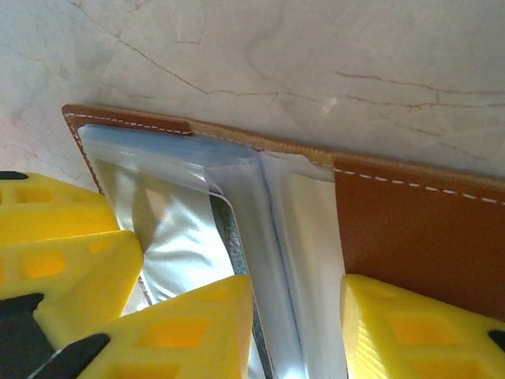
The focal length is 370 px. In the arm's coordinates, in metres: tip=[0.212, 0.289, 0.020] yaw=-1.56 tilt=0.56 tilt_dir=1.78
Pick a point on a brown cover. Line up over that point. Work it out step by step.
Brown cover: at (499, 249)
Going straight down, the gripper lands at: (308, 276)
Error right in the image ≈ 0.038 m
Error up in the image ≈ 0.031 m
Image right, in the arm's axes = (cos(yaw), sin(yaw)) = (cos(-1.56), sin(-1.56)) = (0.011, -1.000)
Image up, in the arm's axes = (-sin(yaw), cos(yaw)) = (1.000, 0.011)
Move = error right · image right + error up · image up = 0.038 · (0.011, -1.000) + 0.031 · (1.000, 0.011) = (0.031, -0.038) m
Target = tip + move = (0.212, 0.289) + (0.031, -0.038) = (0.243, 0.251) m
Distance to move = √(0.031² + (-0.038)²) = 0.049 m
Already lined up (within 0.02 m)? 0.049 ≥ 0.02, so no
